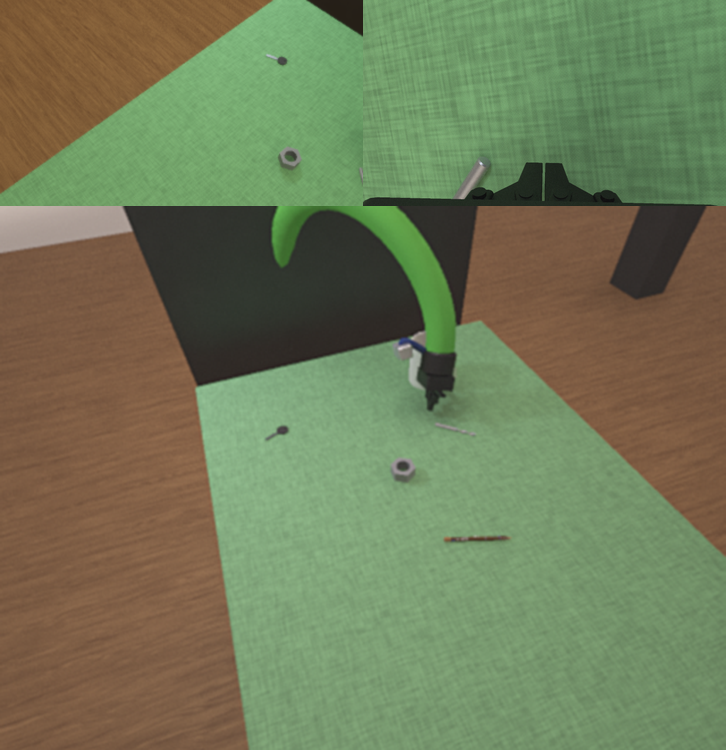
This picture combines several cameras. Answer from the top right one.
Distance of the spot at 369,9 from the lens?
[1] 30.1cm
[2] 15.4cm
[2]
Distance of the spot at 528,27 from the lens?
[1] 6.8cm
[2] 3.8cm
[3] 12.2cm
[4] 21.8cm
[3]
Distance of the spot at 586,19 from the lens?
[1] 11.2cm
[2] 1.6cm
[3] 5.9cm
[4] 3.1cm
[1]
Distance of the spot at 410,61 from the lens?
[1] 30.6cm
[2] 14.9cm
[2]
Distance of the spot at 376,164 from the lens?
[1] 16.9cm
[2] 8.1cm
[1]
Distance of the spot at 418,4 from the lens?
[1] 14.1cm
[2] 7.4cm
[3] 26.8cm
[1]
